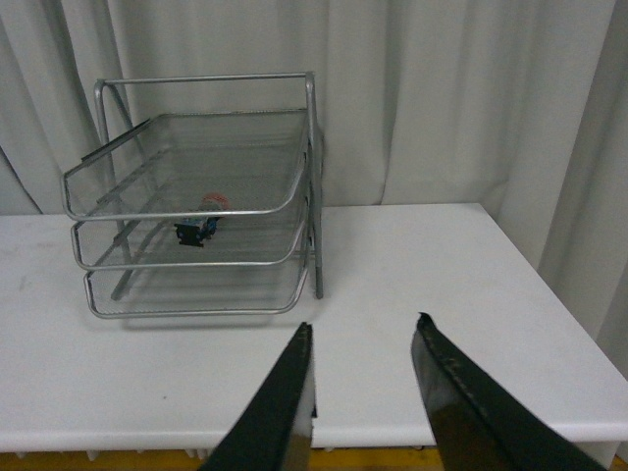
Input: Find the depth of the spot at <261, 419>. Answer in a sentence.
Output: The camera is 2.6 inches from the spot at <261, 419>.
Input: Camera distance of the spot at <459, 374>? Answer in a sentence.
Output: The depth is 3.0 inches.
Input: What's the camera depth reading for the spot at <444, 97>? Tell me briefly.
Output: 25.5 inches or so.
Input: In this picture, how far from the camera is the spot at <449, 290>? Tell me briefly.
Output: Around 21.6 inches.
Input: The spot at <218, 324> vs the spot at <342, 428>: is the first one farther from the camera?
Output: yes
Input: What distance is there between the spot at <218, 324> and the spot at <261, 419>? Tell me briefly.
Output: About 17.9 inches apart.
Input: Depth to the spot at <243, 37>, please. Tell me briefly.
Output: Roughly 22.6 inches from the viewpoint.
